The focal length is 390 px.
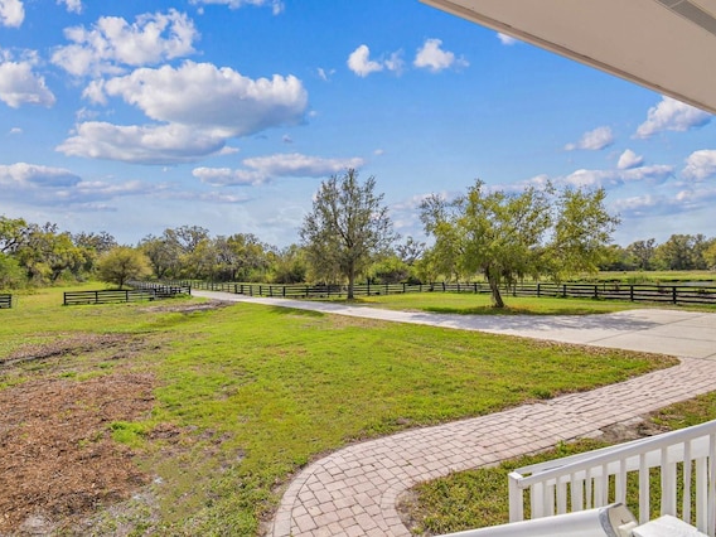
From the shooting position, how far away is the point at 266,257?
2278 inches

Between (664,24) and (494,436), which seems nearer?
(664,24)

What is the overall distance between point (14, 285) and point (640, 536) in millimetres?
47769

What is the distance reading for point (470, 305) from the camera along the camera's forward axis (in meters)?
18.8

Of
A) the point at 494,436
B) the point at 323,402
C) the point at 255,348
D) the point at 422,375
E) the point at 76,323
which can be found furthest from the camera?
the point at 76,323

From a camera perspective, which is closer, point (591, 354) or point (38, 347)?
point (591, 354)

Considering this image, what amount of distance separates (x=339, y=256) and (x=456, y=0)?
21145 millimetres

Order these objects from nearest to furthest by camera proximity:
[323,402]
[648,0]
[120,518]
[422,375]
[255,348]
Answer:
[648,0], [120,518], [323,402], [422,375], [255,348]

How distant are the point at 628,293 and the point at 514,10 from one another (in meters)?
20.4

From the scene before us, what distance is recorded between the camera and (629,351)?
8412mm

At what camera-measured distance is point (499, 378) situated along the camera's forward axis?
6.81 meters

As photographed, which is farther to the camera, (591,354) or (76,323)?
(76,323)

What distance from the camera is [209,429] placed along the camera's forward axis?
505 cm

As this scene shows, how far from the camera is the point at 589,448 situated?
4.14 metres

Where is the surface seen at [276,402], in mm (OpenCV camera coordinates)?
(-1236, 2042, 5921)

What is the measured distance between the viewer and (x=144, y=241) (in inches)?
2864

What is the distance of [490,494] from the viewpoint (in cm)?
340

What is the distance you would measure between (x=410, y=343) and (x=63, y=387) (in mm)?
7285

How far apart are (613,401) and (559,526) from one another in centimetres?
509

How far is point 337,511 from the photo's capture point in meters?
3.27

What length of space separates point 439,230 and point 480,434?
12.8m

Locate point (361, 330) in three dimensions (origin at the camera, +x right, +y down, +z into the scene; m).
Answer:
(0.09, 1.92, 12.02)

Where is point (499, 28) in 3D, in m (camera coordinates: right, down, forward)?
(0.89, -1.51, 2.47)
